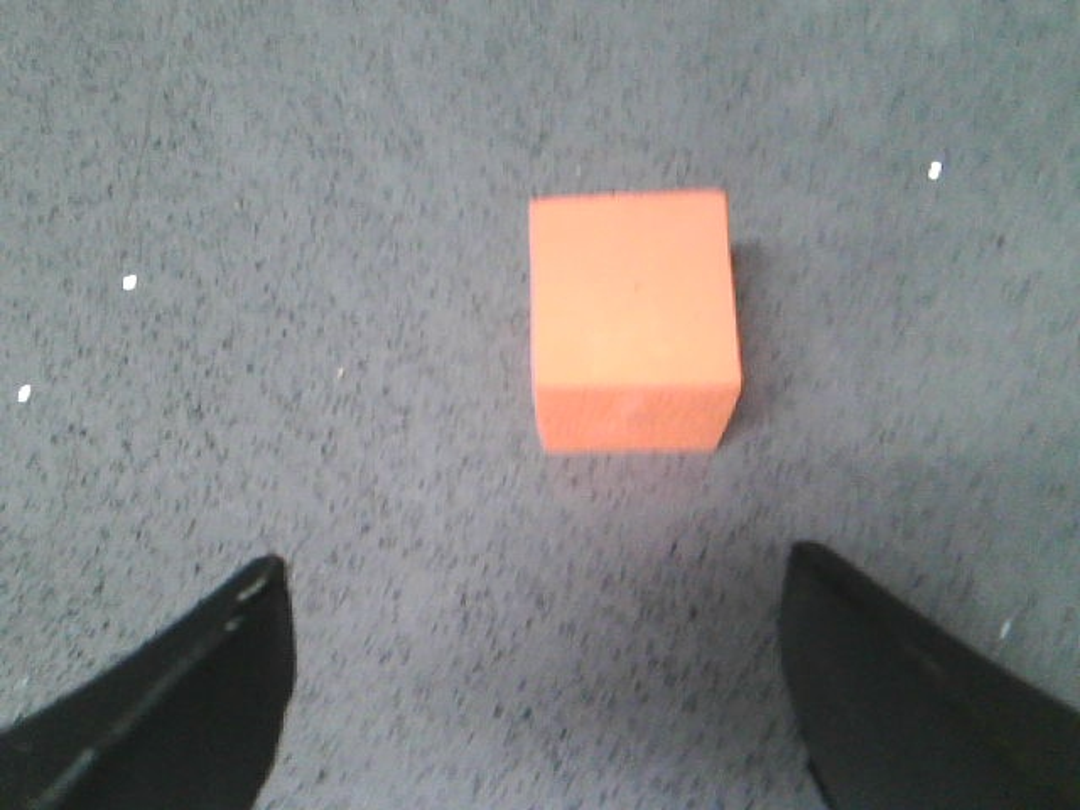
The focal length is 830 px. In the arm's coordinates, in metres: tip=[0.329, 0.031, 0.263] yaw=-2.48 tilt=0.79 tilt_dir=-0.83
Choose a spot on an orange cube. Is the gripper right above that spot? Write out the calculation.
Orange cube: at (635, 338)
Spot straight below the gripper: (594, 697)
Offset right in the image: about 0.018 m
Offset up in the image: about 0.091 m
Image right, in the arm's axes = (cos(yaw), sin(yaw)) = (cos(-2.48), sin(-2.48)) = (-0.789, -0.614)
Image up, in the arm's axes = (-sin(yaw), cos(yaw)) = (0.614, -0.789)
Move = offset right * image right + offset up * image up = 0.018 * (-0.789, -0.614) + 0.091 * (0.614, -0.789) = (0.042, -0.083) m
Target = tip + move = (0.329, 0.031) + (0.042, -0.083) = (0.371, -0.052) m
Length of the move = sqrt(0.042^2 + (-0.083)^2) = 0.093 m
Lined up (within 0.02 m)? 0.093 >= 0.02, so no
